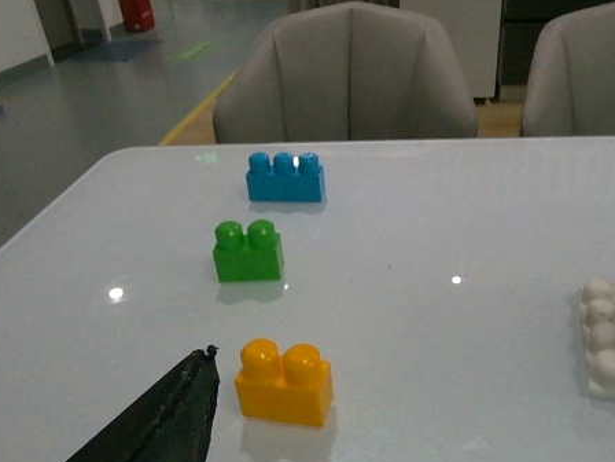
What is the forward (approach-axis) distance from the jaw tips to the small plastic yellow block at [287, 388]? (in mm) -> 199 millimetres
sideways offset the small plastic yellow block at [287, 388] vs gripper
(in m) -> 0.070 metres left
